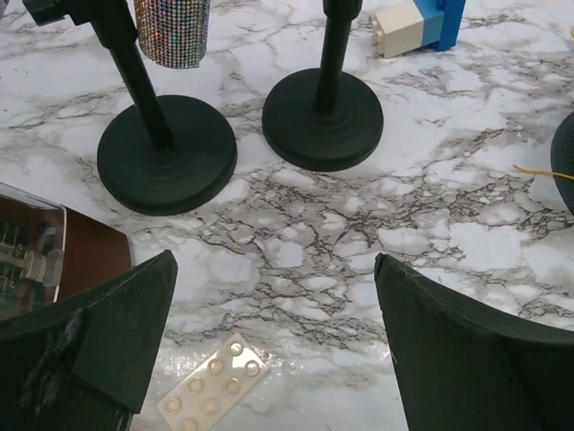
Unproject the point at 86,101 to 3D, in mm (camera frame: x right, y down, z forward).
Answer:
(-191, -112, 328)

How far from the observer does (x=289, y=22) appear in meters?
0.384

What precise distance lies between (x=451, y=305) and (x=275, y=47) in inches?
13.70

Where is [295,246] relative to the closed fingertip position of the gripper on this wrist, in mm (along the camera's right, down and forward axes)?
(11, 2, 124)

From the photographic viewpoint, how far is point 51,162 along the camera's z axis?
298 mm

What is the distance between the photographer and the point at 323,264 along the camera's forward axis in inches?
10.52

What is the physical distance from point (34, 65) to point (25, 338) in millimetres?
387

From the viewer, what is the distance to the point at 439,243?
0.909ft

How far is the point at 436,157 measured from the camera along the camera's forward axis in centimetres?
31.2

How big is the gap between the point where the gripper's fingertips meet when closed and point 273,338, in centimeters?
11.4

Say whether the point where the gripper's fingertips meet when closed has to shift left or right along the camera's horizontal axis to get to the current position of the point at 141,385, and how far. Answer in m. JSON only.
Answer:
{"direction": "left", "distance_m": 0.043}

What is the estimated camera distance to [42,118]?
0.318 metres

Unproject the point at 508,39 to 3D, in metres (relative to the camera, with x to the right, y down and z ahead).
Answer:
(0.242, -0.198, 0.383)

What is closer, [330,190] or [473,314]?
[473,314]

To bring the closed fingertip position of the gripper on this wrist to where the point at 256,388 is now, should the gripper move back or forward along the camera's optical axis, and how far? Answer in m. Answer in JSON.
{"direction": "forward", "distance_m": 0.081}

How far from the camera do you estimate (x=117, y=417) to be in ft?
0.331

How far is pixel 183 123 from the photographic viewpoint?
29.8 cm

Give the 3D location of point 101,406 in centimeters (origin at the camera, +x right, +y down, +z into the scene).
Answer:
(-5.0, 5.0, 9.3)

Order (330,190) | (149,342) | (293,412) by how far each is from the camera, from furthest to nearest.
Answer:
(330,190)
(293,412)
(149,342)

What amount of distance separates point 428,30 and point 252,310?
0.313 metres

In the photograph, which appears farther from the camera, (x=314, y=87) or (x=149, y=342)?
(x=314, y=87)

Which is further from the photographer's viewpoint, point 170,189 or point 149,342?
point 170,189

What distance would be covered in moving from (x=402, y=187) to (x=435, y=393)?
22.8 cm

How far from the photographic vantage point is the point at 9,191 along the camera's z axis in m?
0.183

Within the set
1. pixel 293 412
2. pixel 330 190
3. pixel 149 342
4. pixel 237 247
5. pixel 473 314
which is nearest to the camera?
pixel 473 314

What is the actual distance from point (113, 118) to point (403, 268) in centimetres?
30.2

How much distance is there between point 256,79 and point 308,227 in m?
0.166
